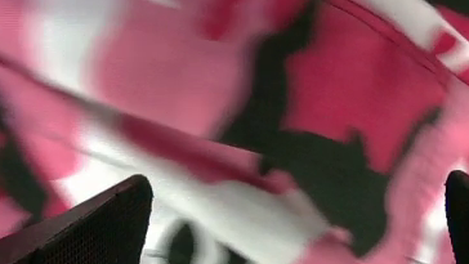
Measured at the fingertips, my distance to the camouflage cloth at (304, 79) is 3 inches.
